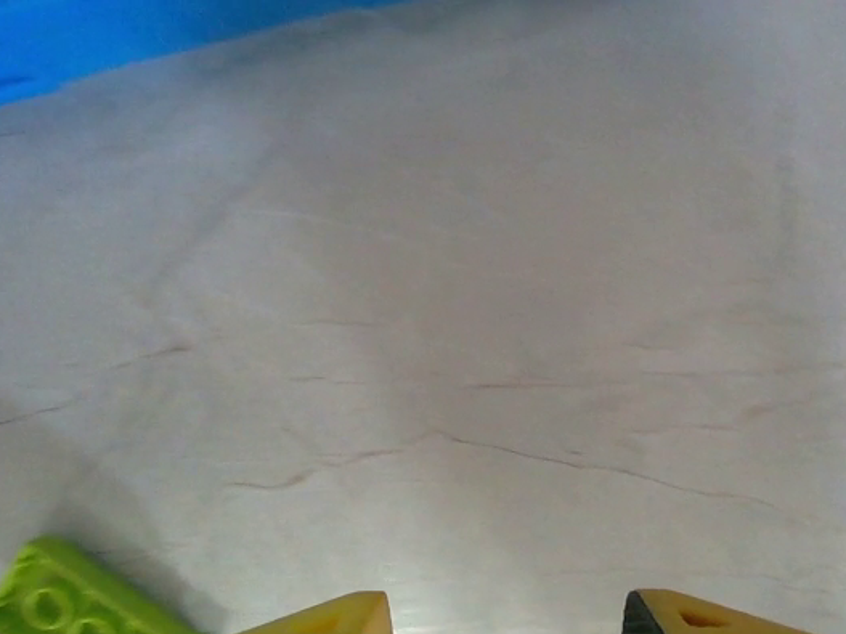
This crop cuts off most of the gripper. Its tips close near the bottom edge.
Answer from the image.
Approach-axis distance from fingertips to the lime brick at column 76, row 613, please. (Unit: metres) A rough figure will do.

0.07m

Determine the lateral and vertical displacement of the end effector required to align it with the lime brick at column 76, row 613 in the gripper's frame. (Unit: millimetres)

132mm to the left, then 76mm down

